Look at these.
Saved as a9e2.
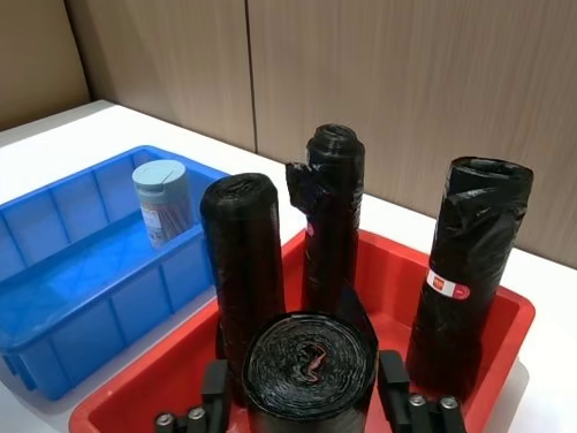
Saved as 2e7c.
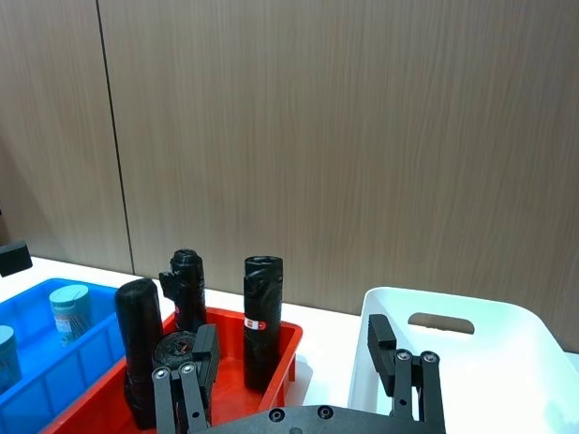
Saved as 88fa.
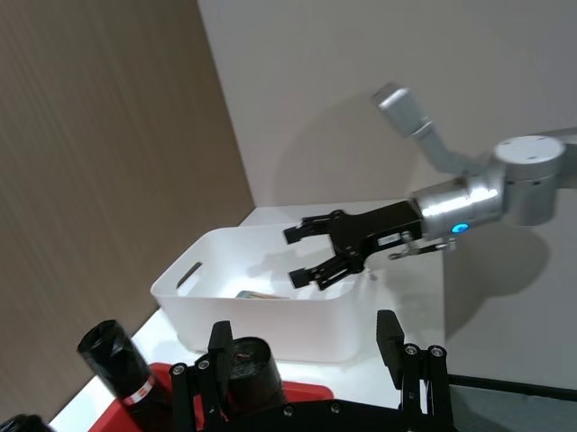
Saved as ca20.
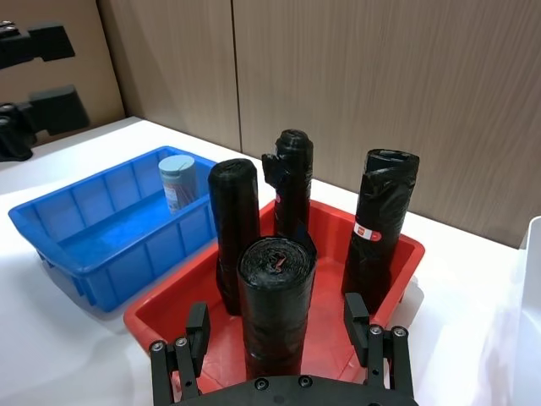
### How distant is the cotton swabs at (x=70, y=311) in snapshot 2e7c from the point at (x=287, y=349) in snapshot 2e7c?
around 30.0 cm

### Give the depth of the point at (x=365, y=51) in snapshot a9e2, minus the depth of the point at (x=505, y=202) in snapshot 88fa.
10.2 cm

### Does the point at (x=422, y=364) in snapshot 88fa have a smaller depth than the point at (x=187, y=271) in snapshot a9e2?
yes

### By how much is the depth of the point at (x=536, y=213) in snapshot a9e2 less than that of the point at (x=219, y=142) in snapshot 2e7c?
16.8 cm

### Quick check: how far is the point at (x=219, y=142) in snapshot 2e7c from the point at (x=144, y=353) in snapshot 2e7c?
around 34.6 cm

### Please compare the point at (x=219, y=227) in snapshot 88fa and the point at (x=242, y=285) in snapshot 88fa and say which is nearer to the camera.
the point at (x=242, y=285) in snapshot 88fa

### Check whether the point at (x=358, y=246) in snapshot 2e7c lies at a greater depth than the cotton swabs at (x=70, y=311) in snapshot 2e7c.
yes

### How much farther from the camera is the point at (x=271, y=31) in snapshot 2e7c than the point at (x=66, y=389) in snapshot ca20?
23.2 cm

